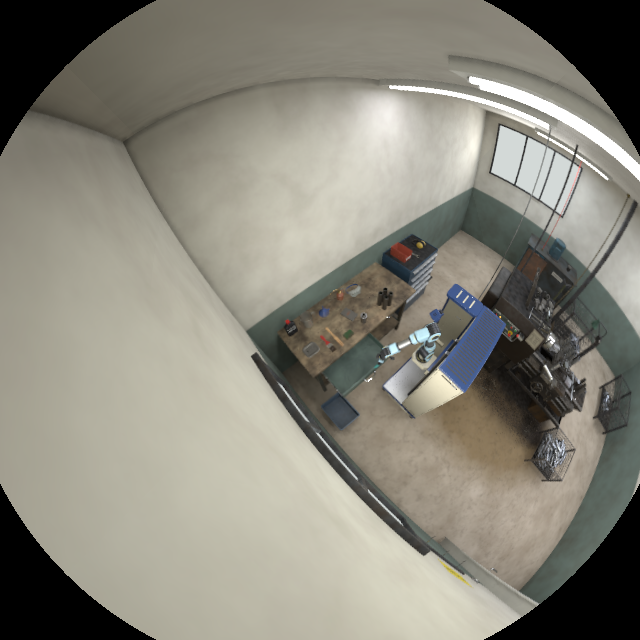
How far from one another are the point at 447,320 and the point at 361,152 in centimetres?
177.5

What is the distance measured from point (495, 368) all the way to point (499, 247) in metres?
3.087

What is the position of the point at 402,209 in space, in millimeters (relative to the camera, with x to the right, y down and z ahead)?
(1002, -1343, 2267)

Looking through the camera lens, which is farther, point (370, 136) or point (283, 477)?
point (370, 136)

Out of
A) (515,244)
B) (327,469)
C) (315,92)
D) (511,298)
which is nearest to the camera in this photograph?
(327,469)

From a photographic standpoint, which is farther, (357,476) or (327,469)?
(357,476)

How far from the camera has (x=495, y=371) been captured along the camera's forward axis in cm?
242.1

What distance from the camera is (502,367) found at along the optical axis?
242.1 cm

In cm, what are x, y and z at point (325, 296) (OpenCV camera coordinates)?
(6.2, -26.6, 244.2)

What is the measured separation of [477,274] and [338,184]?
350.3cm

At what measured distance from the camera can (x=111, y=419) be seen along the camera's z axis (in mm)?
90

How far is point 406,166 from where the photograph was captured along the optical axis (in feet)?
5.892

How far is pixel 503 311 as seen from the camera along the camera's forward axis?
169.3 cm

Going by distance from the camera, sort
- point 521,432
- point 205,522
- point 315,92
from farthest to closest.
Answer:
point 521,432
point 315,92
point 205,522

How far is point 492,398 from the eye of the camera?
87.89 inches

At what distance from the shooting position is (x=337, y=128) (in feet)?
3.723

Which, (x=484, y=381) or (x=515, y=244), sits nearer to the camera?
(x=484, y=381)

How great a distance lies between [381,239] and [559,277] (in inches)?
138.82

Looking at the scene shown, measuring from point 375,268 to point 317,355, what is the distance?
1.309 meters

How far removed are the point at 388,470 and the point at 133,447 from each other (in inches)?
109.00

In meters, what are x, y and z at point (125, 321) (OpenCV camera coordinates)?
(-0.226, 0.002, 0.180)

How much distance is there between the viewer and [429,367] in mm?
1617

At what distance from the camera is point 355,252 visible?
2.261m
